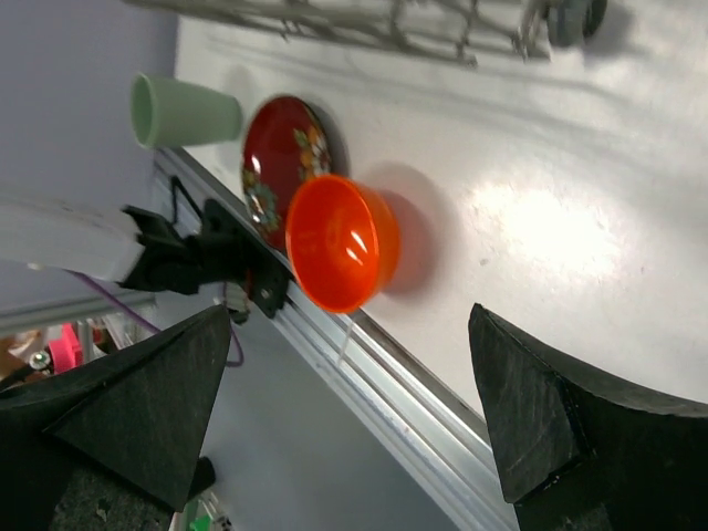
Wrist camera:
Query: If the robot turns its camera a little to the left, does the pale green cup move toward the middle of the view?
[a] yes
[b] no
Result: [a] yes
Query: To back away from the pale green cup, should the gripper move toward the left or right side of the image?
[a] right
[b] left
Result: [a] right
